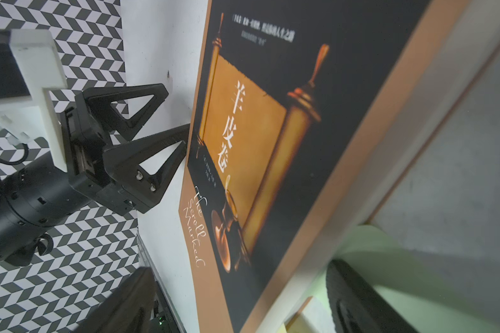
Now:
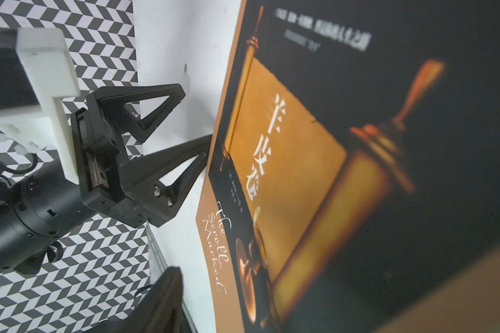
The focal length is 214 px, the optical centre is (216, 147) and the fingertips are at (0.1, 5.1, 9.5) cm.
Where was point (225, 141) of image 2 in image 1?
[199, 131]
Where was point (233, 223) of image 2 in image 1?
[208, 199]
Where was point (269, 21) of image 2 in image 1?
[229, 25]
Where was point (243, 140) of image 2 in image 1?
[214, 125]
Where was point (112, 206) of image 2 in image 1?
[98, 190]
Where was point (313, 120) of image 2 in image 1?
[264, 94]
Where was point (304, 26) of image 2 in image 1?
[254, 27]
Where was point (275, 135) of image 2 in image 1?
[239, 113]
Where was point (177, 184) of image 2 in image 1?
[159, 173]
